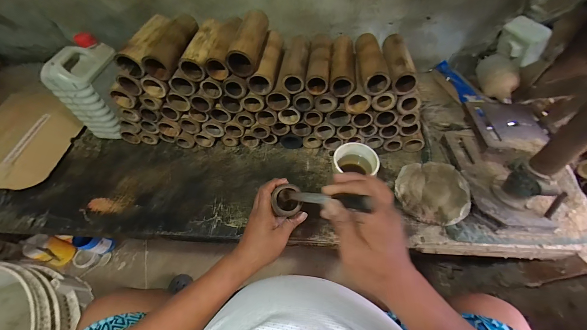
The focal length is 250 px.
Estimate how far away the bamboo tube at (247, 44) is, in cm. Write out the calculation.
Endpoints: (257, 10), (238, 76)
True size ≈ 14.7 cm
Apparent size = √((257 − 238)² + (76 − 10)²) = 69 px
Depth = focal length × true size / apparent size = 250 × 14.7 / 69 = 53.3 cm
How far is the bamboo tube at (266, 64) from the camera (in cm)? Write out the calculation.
Endpoints: (280, 35), (254, 93)
True size ≈ 14.8 cm
Apparent size = √((280 − 254)² + (93 − 35)²) = 64 px
Depth = focal length × true size / apparent size = 250 × 14.8 / 64 = 57.8 cm
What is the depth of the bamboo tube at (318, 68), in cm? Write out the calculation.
Endpoints: (321, 34), (316, 95)
True size ≈ 14.2 cm
Apparent size = √((321 − 316)² + (95 − 34)²) = 61 px
Depth = focal length × true size / apparent size = 250 × 14.2 / 61 = 58.2 cm
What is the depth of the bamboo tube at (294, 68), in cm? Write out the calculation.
Endpoints: (299, 35), (292, 94)
True size ≈ 13.8 cm
Apparent size = √((299 − 292)² + (94 − 35)²) = 59 px
Depth = focal length × true size / apparent size = 250 × 13.8 / 59 = 58.5 cm
